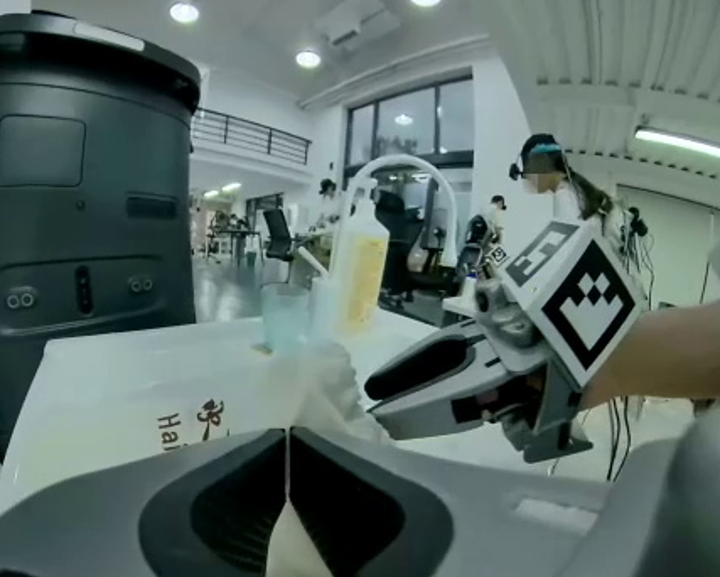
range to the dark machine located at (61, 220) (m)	0.23
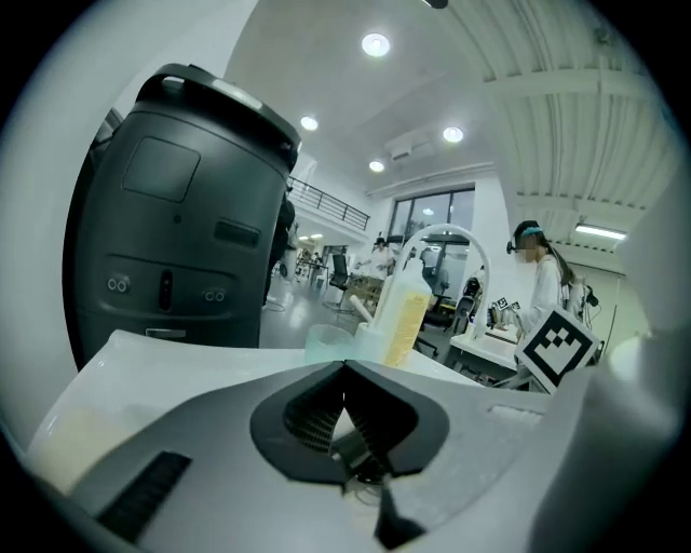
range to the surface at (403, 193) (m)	5.42
